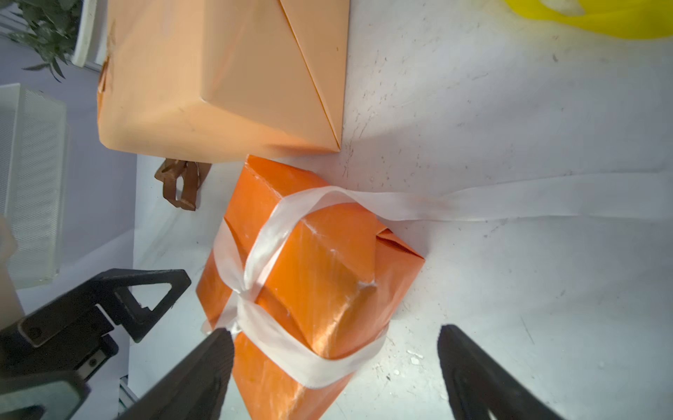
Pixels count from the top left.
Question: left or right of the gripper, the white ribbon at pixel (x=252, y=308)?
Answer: For the white ribbon at pixel (x=252, y=308), it's left.

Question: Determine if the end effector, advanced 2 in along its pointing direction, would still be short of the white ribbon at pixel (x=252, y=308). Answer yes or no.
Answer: No

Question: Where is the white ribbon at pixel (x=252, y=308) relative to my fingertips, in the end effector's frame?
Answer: Shift 2.0 in to the left, 1.1 in down and 1.6 in forward.

